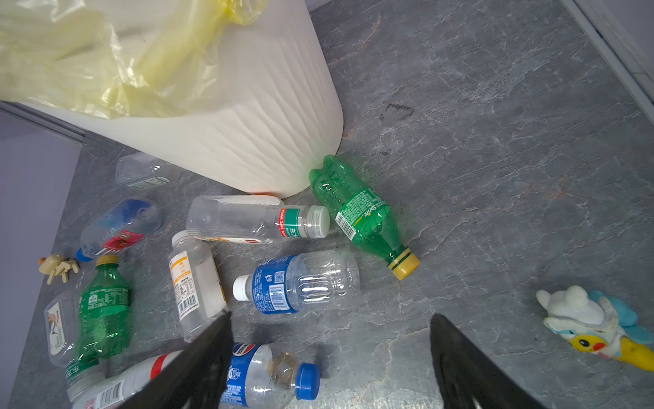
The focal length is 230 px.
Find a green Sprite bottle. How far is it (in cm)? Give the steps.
Pixel: (360, 212)
Endpoints: (319, 169), (413, 270)
Apparent span = √((413 - 319)² + (270 - 169)²) = 138 px
Physical span ≈ 15.5 cm
Distance from the camera = focal length × physical span / apparent span = 230 × 15.5 / 138 = 25.8 cm
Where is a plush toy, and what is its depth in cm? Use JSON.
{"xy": [594, 326], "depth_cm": 17.7}
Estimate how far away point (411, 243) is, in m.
0.282
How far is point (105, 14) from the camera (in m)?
0.102
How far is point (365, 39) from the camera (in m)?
0.403
